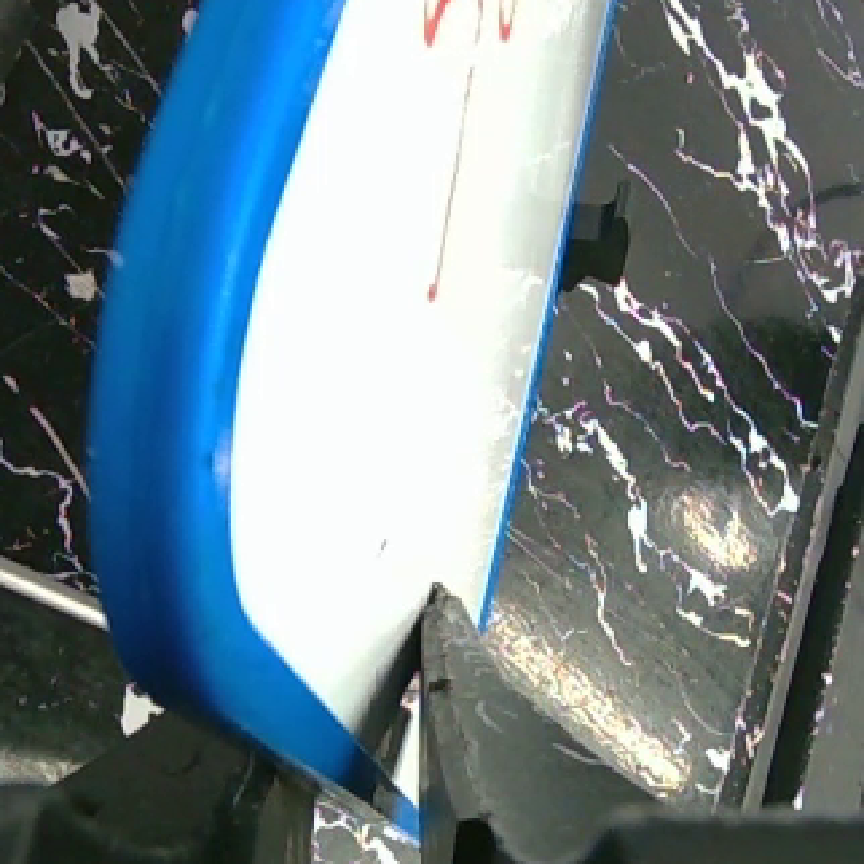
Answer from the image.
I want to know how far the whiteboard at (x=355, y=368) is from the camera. Around 7.3 centimeters
